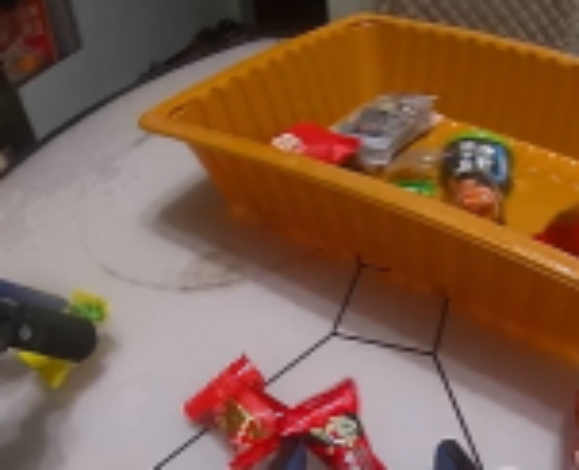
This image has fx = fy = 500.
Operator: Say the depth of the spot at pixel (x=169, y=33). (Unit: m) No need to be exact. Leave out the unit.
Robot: 2.58
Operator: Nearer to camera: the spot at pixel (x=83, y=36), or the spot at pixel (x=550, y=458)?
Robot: spot at pixel (x=550, y=458)
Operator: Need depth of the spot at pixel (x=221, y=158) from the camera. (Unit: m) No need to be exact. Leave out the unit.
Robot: 0.25
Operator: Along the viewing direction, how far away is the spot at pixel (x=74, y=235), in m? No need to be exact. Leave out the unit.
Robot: 0.31
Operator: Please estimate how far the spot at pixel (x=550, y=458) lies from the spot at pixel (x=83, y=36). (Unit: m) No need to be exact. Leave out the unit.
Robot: 2.40
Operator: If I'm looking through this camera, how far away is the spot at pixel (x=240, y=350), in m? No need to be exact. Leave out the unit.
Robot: 0.22
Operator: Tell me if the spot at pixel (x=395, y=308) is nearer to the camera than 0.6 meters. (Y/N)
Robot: Y
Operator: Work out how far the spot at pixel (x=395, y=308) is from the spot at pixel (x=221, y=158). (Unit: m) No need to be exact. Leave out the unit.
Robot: 0.11
